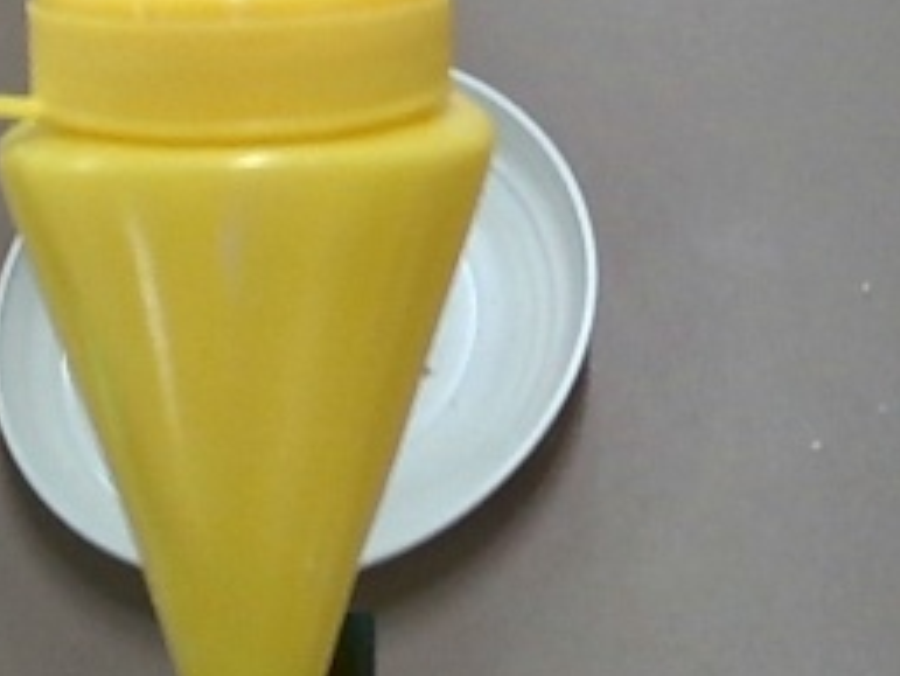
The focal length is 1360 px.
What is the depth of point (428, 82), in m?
0.118
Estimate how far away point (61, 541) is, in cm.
42.5
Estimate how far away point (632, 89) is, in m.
0.491
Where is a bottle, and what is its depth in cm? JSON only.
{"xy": [246, 173], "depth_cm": 10.9}
